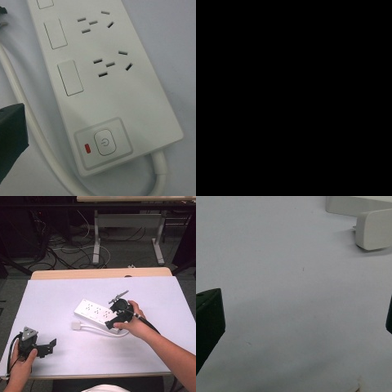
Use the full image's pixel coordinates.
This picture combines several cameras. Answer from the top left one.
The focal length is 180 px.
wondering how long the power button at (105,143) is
19 mm
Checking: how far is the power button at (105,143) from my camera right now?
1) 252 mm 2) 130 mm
2) 130 mm
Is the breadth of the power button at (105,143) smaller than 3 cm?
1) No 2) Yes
2) Yes
